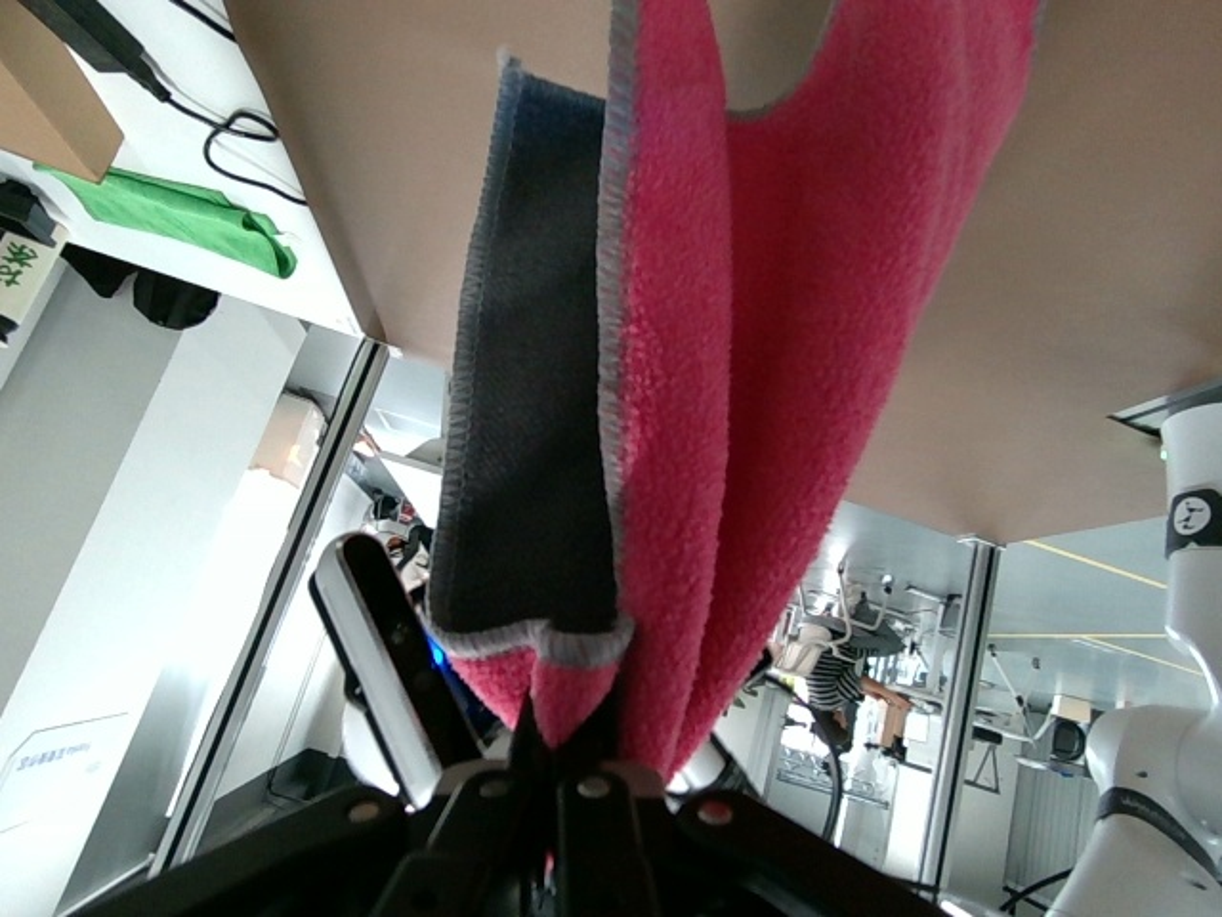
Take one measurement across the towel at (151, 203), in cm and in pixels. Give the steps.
Actual size ≈ 34.3 cm
Opposite edges: (37, 167), (288, 247)
Apparent size = √((288 - 37)² + (247 - 167)²) = 263 px
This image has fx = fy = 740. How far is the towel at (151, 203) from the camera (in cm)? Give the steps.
Depth = focal length · actual size / apparent size = 740 · 34.3 / 263 = 96.5 cm
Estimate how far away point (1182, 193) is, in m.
0.499
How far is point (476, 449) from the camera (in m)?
0.155
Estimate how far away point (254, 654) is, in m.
1.122
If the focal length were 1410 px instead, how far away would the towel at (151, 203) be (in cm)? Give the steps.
Depth = focal length · actual size / apparent size = 1410 · 34.3 / 263 = 183.9 cm
